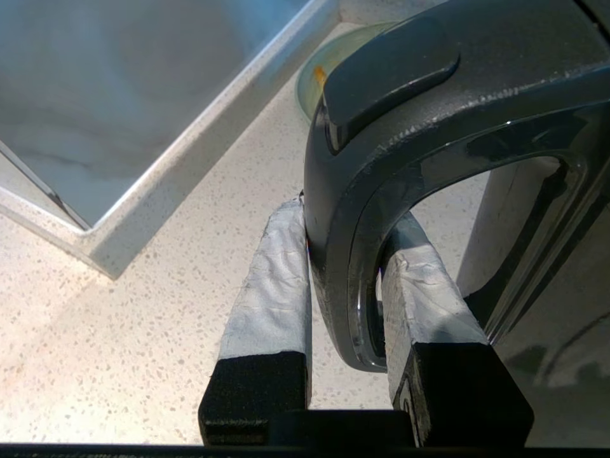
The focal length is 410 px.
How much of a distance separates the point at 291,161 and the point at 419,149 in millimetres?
333

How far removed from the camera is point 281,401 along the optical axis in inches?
2.77

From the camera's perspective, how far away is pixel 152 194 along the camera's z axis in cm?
36.0

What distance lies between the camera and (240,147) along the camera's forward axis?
42.8 centimetres

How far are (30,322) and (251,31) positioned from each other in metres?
0.346

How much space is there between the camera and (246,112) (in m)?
0.435

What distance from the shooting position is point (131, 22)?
1.008 ft

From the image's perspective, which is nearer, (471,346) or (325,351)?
(471,346)

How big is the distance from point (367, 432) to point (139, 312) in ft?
1.017

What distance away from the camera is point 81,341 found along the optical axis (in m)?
0.324

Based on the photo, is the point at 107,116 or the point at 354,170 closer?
the point at 354,170

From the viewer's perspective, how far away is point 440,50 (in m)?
0.078

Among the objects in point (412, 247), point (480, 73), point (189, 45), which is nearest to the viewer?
point (480, 73)

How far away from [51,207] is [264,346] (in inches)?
12.42

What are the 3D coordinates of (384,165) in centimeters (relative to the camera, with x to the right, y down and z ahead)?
(1.6, -1.2, 8.1)

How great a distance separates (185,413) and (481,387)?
0.840ft

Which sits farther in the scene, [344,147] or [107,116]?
[107,116]

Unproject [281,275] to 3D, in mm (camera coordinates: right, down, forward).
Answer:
(-5, 11, 98)

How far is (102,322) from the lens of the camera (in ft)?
1.086

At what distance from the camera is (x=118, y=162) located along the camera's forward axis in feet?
1.105

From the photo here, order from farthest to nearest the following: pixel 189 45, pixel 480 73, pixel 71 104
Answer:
pixel 189 45 → pixel 71 104 → pixel 480 73

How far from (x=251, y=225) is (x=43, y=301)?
0.193 meters

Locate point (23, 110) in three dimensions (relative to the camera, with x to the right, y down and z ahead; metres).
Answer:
(-0.182, -0.077, 0.262)
